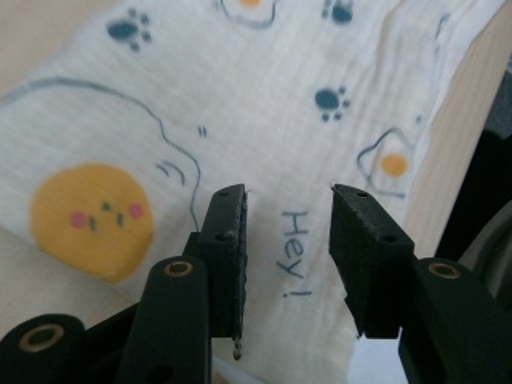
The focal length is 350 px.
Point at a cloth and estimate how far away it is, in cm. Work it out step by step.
Location: (199, 96)
Opposite edges: (58, 56), (407, 200)
Size in the image = √((407 − 58)² + (200 − 56)²) = 378 px
True size ≈ 15.6 cm
Distance from the camera = focal length × true size ÷ size in the image = 350 × 15.6 ÷ 378 = 14.4 cm
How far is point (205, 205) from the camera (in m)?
0.134
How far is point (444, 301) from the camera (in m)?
0.061
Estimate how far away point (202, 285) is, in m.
0.065
